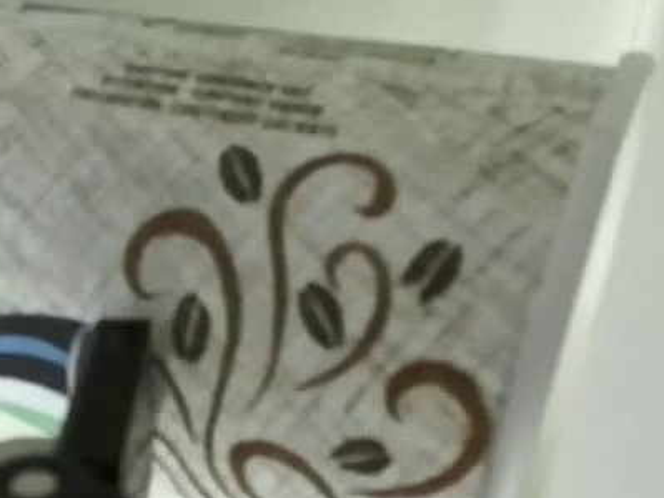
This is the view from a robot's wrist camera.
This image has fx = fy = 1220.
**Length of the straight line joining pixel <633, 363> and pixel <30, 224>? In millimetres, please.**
roughly 386 millimetres

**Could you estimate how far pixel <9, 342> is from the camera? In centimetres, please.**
16.3 centimetres, roughly.

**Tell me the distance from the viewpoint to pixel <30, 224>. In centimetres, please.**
16.0 centimetres.

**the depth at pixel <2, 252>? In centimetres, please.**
Close to 16.3 centimetres.

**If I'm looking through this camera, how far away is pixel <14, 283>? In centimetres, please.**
The camera is 16.2 centimetres from pixel <14, 283>.

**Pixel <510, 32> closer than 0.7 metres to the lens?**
Yes

